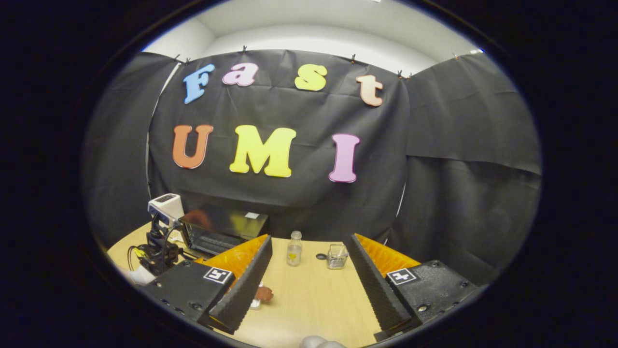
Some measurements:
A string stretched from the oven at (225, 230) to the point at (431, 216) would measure 93 cm.
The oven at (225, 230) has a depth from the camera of 45 cm.
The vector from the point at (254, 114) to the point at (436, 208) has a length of 114 cm.
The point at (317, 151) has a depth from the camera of 83 cm.
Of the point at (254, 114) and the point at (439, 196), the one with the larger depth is the point at (254, 114).
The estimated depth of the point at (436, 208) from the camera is 57 cm.
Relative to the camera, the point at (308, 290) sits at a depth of 40 cm.
